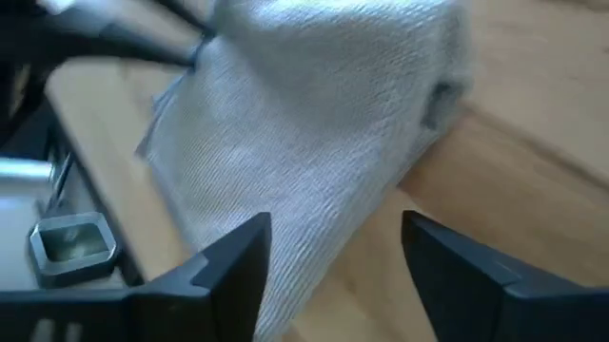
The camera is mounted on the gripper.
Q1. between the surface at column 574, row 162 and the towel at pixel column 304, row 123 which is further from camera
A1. the towel at pixel column 304, row 123

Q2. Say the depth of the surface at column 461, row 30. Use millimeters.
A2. about 106 mm

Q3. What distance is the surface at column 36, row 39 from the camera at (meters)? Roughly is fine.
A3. about 0.13 m

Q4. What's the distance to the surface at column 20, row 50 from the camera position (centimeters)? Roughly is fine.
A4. about 13 cm

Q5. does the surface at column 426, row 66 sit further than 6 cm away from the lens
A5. yes

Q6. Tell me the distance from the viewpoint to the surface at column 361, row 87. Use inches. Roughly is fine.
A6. about 5 in

